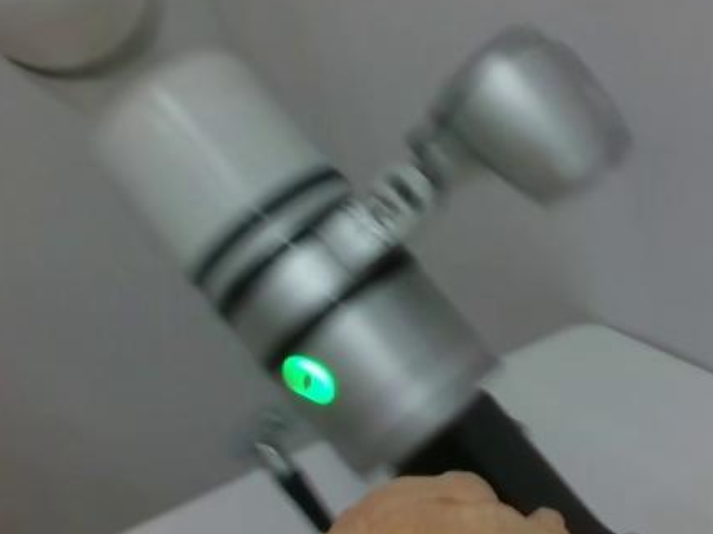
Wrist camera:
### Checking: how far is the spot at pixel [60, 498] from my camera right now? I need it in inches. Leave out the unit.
47.1

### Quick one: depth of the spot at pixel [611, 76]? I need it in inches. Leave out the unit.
25.8

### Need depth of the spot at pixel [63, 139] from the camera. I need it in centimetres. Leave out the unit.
97.3

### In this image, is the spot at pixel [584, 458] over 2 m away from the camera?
no

